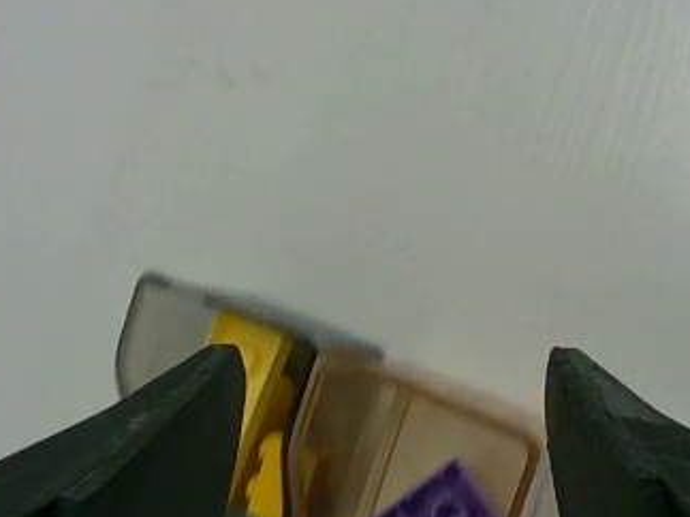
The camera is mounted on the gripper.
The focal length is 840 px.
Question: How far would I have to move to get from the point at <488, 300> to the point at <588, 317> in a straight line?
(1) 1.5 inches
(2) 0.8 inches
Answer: 1

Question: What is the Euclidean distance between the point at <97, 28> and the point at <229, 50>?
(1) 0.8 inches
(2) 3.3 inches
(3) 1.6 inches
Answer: 2

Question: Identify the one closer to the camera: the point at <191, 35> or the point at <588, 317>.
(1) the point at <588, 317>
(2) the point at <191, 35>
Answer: 1

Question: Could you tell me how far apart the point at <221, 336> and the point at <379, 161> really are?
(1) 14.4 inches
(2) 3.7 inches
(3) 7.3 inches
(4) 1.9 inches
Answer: 2

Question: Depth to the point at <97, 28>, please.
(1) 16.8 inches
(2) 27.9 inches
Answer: 1

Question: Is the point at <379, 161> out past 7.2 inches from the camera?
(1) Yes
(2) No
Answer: 1

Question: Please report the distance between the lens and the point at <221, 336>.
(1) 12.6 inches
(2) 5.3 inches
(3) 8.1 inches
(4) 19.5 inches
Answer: 1

